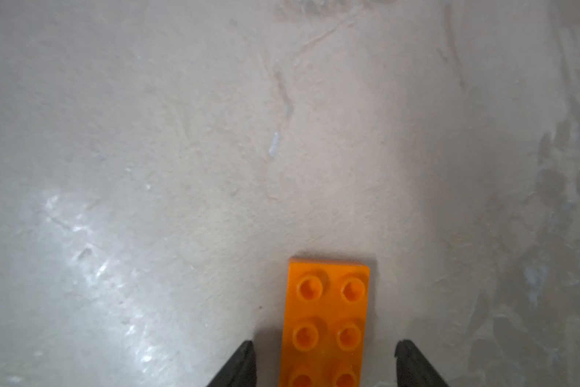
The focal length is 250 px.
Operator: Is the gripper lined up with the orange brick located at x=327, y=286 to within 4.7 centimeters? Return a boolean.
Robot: True
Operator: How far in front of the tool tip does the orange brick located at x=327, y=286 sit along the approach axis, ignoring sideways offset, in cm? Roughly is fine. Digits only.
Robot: 1
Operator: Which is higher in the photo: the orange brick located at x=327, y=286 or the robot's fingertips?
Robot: The orange brick located at x=327, y=286
